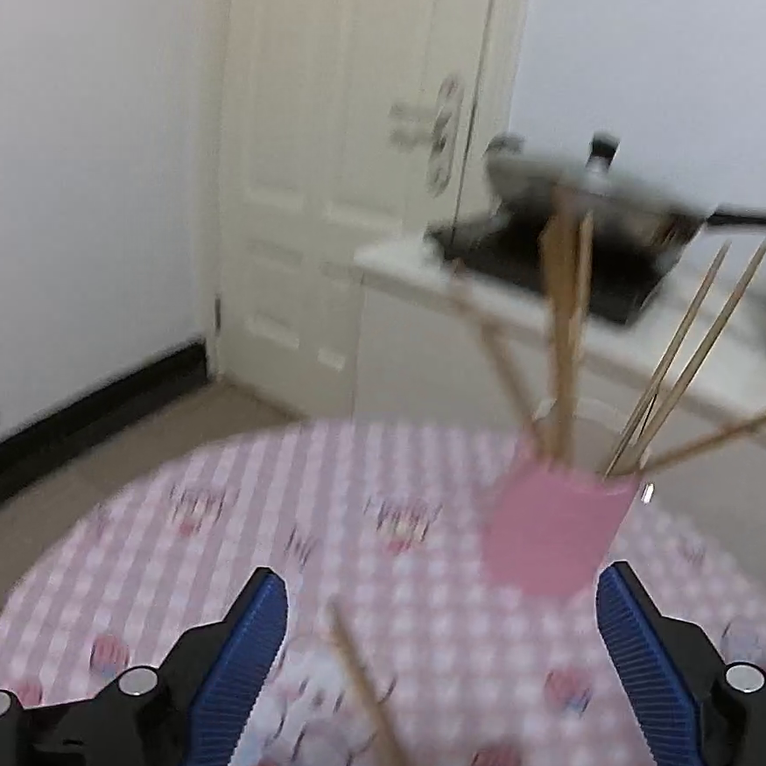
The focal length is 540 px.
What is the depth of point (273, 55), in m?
1.089
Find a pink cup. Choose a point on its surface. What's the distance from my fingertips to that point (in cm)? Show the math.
Where the fingertips would meet: at (440, 575), depth ≈ 13.1 cm
Pink cup: at (551, 523), depth ≈ 30.7 cm
Forward = object depth - fingertip depth = 30.7 - 13.1 = 17.6 cm
Right of the fingertips ≈ 6.4 cm
Down from the fingertips ≈ 1.7 cm
Straight-line distance = √(forward² + right² + down²) = √(17.6² + 6.4² + 1.7²) = 18.8 cm
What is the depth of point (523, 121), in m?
0.900
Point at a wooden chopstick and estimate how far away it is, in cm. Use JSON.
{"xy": [629, 436], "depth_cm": 32.8}
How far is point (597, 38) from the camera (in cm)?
74.6
